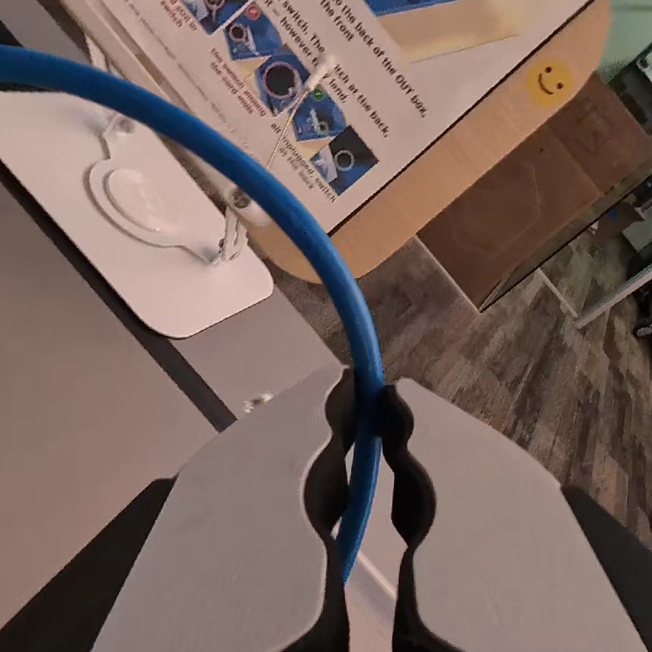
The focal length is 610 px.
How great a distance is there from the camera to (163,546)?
83 mm

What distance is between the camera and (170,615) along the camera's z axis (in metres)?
0.07

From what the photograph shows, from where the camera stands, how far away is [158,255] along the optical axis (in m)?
0.51

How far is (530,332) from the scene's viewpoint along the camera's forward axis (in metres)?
3.18

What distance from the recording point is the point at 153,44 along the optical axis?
0.39m

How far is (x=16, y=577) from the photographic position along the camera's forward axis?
30.3cm

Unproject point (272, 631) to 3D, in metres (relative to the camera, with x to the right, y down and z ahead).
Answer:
(-0.006, 0.036, 0.069)

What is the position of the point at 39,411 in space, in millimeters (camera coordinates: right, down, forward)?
(-164, 53, 368)

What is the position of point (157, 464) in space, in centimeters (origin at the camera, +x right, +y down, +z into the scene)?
(-10.6, 9.1, 39.4)

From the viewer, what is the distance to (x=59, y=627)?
0.236 feet

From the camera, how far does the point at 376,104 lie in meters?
0.37

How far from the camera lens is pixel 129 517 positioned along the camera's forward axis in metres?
0.09
